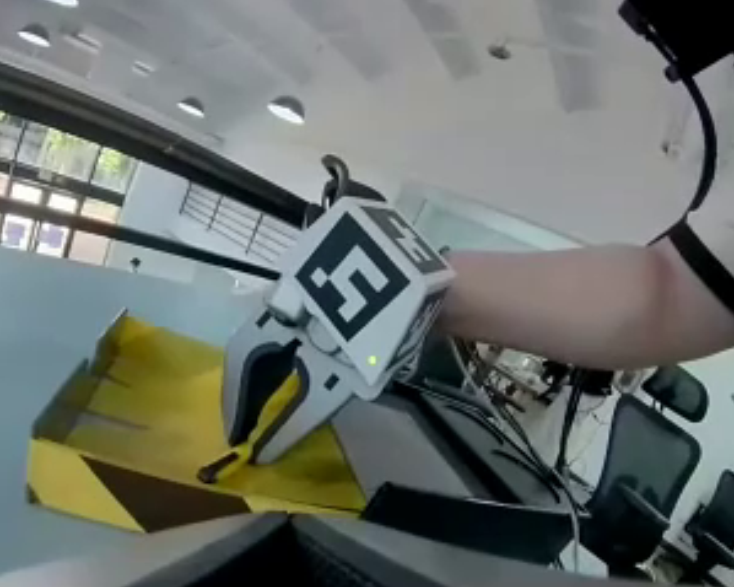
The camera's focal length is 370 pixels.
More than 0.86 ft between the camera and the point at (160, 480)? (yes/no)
No.
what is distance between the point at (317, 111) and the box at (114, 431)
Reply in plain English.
roughly 21 ft
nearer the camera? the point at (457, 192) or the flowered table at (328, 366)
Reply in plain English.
I can't see the flowered table here.
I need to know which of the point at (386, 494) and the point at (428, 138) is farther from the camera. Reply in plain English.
The point at (428, 138) is deeper.
